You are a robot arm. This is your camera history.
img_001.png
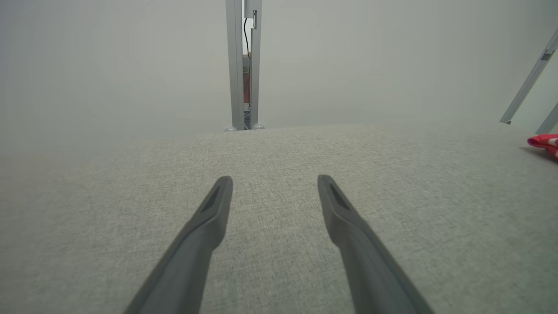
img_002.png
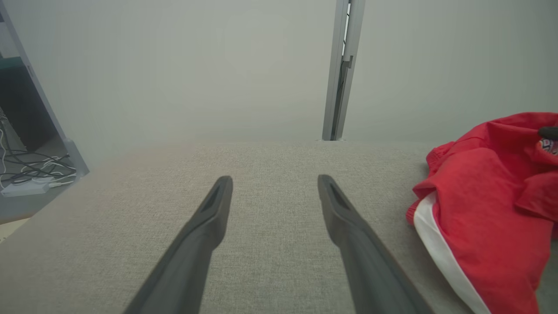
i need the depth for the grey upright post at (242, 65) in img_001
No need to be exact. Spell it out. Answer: four hundred ninety-two millimetres
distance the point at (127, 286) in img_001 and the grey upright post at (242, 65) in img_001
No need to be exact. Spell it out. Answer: four hundred eighty-seven millimetres
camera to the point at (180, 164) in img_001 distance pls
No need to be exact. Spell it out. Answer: two hundred three millimetres
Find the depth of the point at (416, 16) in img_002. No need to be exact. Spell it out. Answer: five hundred forty-seven millimetres
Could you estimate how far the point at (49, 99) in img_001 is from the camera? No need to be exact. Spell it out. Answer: four hundred twelve millimetres
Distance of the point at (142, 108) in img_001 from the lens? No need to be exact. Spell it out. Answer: four hundred seventy-six millimetres
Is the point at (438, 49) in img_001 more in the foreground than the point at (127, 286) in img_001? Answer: no
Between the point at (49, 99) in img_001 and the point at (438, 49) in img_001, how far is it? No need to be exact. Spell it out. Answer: nine hundred sixty-eight millimetres
